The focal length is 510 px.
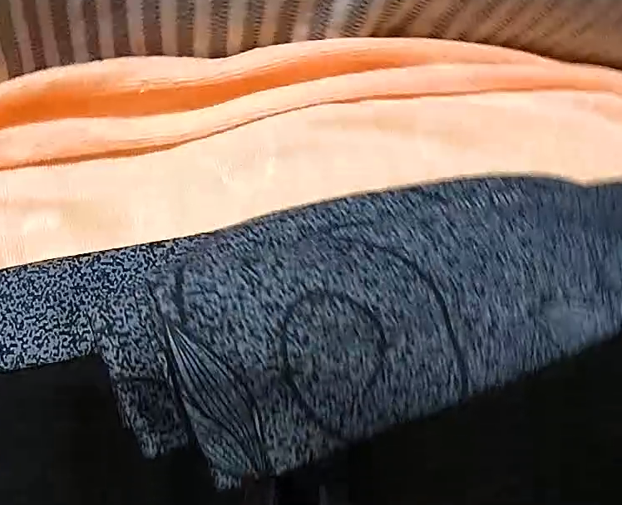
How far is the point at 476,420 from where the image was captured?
0.143 m

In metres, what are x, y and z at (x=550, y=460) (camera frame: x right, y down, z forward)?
(0.078, 0.063, 0.140)

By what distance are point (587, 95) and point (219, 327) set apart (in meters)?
0.207

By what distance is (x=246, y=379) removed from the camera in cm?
13.4

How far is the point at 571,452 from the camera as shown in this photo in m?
0.143

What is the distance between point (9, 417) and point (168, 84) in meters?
0.128

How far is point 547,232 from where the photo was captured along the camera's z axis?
173 mm

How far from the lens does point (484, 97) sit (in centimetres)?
20.6

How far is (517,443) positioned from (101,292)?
136 millimetres

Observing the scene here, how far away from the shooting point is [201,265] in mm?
146

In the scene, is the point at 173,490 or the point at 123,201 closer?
the point at 173,490

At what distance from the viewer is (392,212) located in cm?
16.3

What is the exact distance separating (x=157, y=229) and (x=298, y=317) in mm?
58

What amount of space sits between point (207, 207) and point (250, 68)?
60 mm

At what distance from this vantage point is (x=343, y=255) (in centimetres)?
15.2

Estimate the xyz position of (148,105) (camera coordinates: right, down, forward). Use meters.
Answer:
(-0.060, -0.058, 0.183)

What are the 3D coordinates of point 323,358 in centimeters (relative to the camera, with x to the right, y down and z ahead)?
(0.4, 2.9, 13.9)

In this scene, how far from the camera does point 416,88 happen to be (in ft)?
0.657

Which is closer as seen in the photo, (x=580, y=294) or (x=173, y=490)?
(x=173, y=490)

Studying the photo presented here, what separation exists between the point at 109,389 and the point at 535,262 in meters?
0.144
